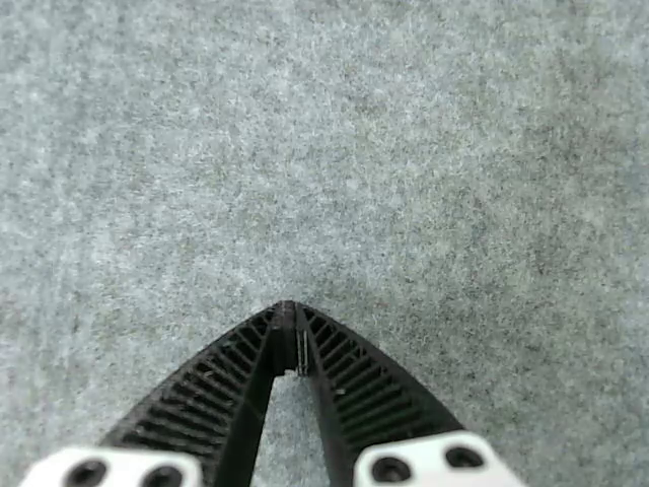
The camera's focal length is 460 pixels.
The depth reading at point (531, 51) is 145 mm.
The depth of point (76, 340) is 138 mm.
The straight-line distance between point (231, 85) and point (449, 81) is 69 mm.
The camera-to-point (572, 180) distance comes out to 139 mm.
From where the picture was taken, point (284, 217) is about 141 mm away.
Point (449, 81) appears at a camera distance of 145 mm.
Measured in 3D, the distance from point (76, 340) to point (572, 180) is 156 mm.
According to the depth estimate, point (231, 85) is 147 mm from the camera.
